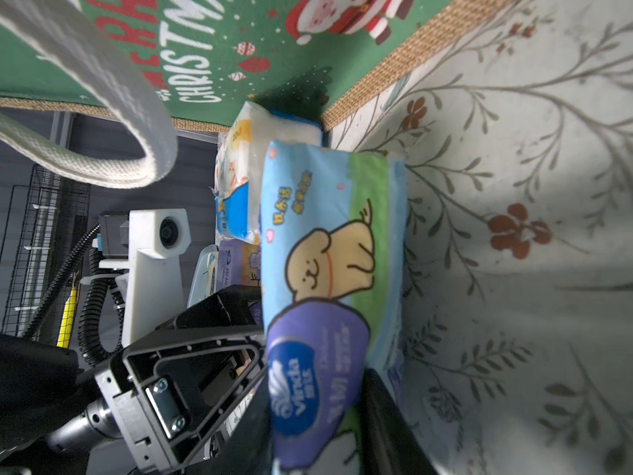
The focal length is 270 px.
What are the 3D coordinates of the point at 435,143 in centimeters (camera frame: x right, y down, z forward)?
(5.7, -4.2, 12.5)

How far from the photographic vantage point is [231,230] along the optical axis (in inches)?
8.01

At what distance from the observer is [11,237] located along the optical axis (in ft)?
1.993

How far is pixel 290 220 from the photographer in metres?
0.076

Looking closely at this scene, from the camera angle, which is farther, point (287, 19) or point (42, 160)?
point (42, 160)

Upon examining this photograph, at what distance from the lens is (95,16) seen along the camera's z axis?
0.108 m

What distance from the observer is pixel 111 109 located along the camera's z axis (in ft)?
0.294

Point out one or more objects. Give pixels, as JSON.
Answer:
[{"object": "rope handle", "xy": [112, 84]}]

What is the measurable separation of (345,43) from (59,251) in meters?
0.800

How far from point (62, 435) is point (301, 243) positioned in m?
0.219

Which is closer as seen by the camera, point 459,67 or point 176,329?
point 459,67

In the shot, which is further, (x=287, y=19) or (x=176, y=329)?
(x=176, y=329)

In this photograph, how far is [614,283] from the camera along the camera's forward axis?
0.071m

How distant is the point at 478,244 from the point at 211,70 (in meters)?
0.157

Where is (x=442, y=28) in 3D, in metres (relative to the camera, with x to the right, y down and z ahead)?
(0.058, -0.090, 0.119)

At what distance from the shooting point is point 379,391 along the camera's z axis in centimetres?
8.0

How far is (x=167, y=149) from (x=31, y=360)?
15.8cm

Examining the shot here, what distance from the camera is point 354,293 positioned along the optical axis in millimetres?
76
